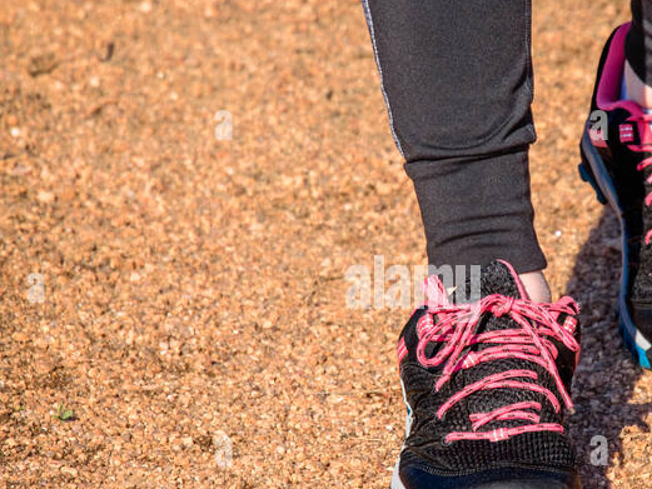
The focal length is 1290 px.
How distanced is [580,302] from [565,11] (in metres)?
1.42

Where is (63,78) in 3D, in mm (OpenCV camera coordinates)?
(-761, -480, 3880)

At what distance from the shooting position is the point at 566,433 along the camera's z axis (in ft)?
7.09

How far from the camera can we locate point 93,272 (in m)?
3.13

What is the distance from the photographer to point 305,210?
3380mm

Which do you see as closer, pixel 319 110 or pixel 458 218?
pixel 458 218

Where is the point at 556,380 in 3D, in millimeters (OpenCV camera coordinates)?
(394, 233, 2186)

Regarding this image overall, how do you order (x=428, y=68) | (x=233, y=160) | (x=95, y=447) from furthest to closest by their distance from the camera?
(x=233, y=160)
(x=95, y=447)
(x=428, y=68)

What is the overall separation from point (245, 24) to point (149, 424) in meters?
1.85

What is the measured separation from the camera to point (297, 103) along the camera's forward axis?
3.79 metres

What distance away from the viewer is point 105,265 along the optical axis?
3.16 meters

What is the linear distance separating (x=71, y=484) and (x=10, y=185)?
1212 mm

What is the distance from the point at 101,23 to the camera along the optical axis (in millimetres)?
4109

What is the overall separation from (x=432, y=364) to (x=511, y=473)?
0.84 feet

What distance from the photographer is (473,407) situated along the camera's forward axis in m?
2.16

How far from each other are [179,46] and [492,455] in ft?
7.42

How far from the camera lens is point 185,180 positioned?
3485 millimetres

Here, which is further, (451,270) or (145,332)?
(145,332)

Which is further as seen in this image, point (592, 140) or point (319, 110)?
point (319, 110)

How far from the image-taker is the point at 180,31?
4092 mm

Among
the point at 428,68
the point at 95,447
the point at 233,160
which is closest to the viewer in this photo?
the point at 428,68

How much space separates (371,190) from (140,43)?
3.34 feet

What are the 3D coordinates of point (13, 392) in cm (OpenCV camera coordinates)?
(-64, 31, 270)
